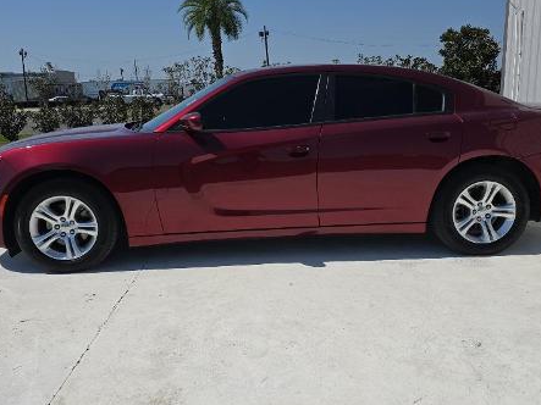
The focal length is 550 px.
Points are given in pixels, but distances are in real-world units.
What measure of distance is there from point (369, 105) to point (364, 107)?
4 centimetres

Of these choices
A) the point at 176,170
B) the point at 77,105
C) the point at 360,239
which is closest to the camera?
the point at 176,170

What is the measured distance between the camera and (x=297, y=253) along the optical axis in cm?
428

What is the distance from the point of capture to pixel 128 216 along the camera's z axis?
392 cm

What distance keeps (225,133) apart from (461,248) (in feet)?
6.41

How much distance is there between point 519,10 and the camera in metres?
12.0

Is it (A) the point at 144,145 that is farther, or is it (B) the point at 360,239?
(B) the point at 360,239

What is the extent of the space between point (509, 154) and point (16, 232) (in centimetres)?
365

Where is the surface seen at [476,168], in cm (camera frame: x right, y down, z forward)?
(153, -25, 404)

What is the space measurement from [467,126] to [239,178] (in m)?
1.70

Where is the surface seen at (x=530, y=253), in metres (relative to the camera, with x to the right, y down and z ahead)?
(1.99, 0.39, 4.18)

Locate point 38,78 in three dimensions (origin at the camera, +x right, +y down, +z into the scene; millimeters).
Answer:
(-13355, -7140, 31270)

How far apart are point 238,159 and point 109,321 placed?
1415 mm

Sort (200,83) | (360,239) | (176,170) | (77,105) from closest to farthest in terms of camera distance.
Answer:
(176,170) → (360,239) → (77,105) → (200,83)

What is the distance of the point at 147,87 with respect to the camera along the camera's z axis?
36636mm

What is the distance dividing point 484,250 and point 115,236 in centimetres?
275

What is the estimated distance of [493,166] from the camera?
13.3ft

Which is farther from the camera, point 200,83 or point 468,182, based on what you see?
point 200,83

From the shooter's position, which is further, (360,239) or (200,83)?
(200,83)

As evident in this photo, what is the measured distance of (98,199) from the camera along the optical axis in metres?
3.90

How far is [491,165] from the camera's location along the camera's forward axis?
4.06 metres

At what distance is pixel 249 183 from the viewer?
3.90 meters

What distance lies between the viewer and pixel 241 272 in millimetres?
3890
